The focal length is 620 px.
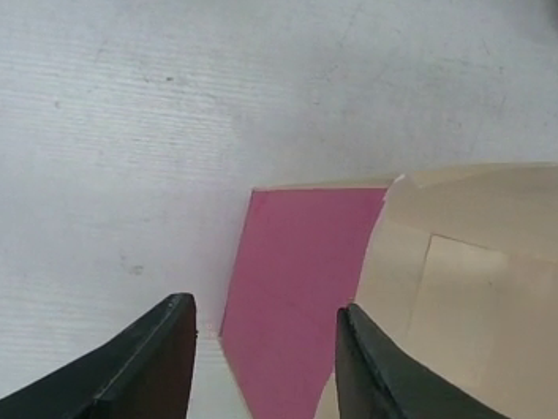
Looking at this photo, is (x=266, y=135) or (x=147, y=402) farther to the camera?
(x=266, y=135)

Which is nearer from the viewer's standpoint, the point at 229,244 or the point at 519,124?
the point at 229,244

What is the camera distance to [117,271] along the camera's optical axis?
1.381 ft

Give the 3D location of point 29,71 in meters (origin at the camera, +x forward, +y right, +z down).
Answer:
(0.407, -0.162, -0.089)

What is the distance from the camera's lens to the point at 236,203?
0.44m

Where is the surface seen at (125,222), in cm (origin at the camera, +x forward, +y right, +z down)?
(42.1, -10.3, 0.9)

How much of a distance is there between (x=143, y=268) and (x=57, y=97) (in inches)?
4.94

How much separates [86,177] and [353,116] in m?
0.19

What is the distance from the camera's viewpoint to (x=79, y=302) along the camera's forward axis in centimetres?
41.7

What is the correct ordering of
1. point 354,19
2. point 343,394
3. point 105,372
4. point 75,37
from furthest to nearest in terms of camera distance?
point 354,19 > point 75,37 > point 343,394 > point 105,372

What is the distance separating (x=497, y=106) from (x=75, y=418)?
44.8cm

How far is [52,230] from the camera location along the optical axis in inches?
16.24

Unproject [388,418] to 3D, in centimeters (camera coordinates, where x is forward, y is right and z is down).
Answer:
(7.8, 1.4, 2.7)

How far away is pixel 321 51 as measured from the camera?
0.44 metres

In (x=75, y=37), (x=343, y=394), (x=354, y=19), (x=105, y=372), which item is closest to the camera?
(x=105, y=372)

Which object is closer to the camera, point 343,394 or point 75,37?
point 343,394

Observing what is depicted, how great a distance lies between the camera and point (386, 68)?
45.2 cm

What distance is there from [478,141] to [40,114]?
1.019 feet

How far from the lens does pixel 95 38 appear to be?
0.41 metres

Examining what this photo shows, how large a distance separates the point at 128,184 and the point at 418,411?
0.36 meters

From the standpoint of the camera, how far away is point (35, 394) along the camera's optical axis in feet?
0.28

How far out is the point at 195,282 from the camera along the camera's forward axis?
1.413 ft

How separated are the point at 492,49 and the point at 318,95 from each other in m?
0.14
